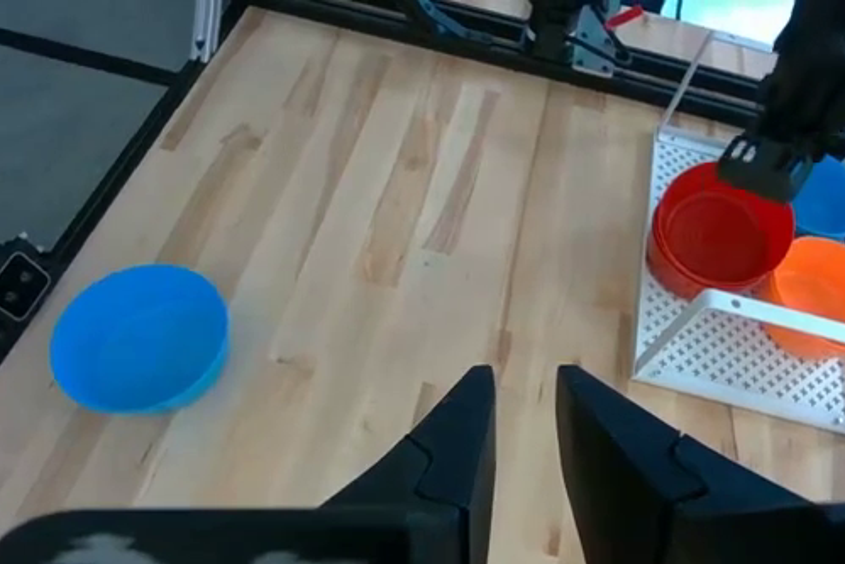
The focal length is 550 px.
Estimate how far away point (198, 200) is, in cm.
51.5
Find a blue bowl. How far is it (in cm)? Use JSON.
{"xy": [139, 337], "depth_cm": 44.1}
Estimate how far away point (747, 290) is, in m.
0.49
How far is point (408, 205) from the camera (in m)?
0.55
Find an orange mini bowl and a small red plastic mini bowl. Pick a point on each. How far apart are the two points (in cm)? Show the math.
Orange mini bowl: pixel (823, 282), depth ≈ 54.8 cm
Small red plastic mini bowl: pixel (718, 244), depth ≈ 55.4 cm
Offset across the image ≈ 11.0 cm
Depth offset = 55.4 - 54.8 = 0.6 cm
Straight-line distance = √(offset across the image² + depth offset²) = √(11.0² + 0.6²) = 11.0 cm
